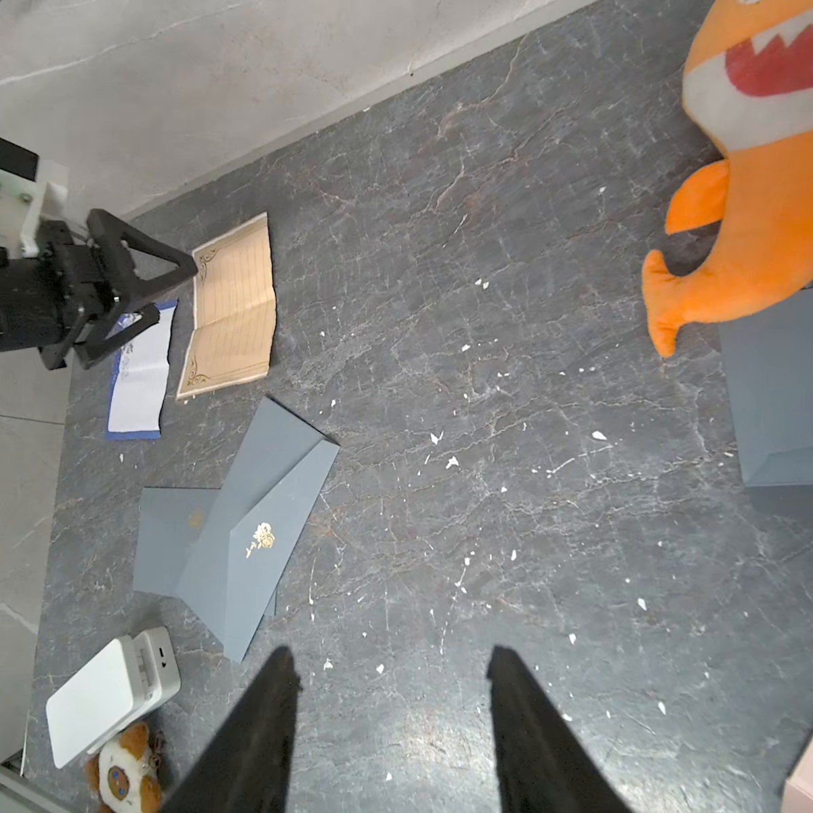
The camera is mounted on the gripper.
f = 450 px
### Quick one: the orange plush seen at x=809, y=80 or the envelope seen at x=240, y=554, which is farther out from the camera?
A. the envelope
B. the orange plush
A

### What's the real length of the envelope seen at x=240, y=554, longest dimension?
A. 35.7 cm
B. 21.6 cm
B

